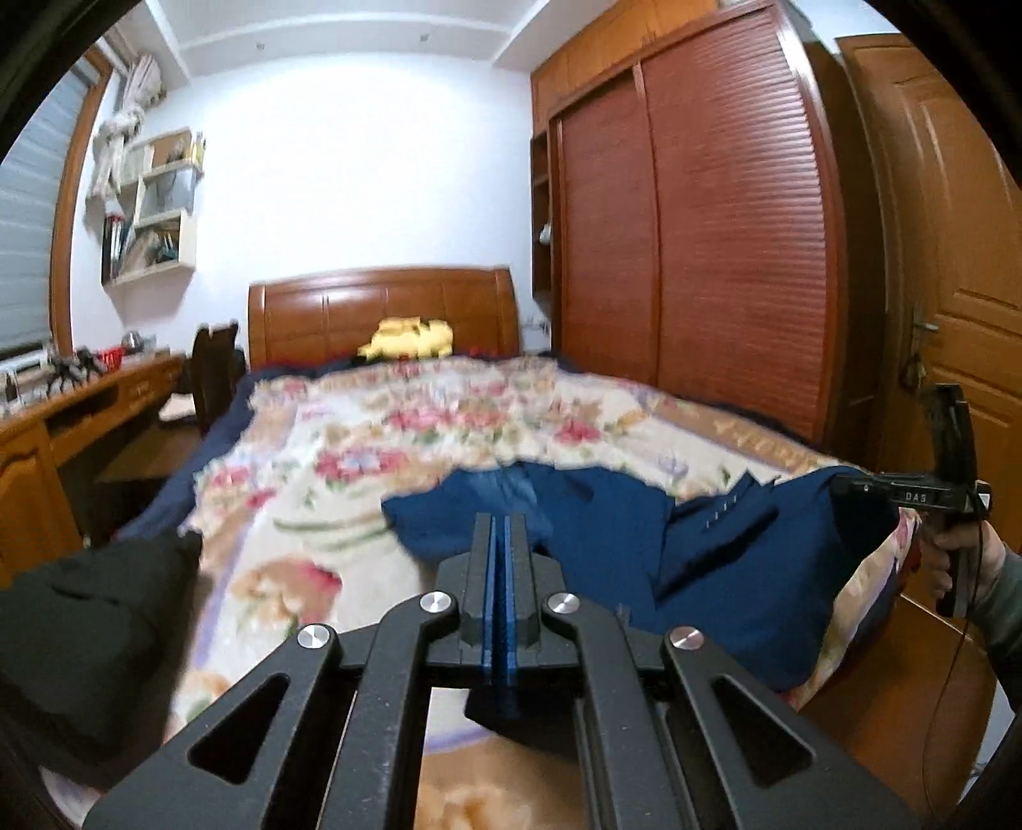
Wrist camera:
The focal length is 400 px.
### how far away is the flowered bedspread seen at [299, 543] from the camera in this shot
roughly 1.6 ft

### The length of the yellow plush seen at [399, 335] is what?
roughly 1.3 ft

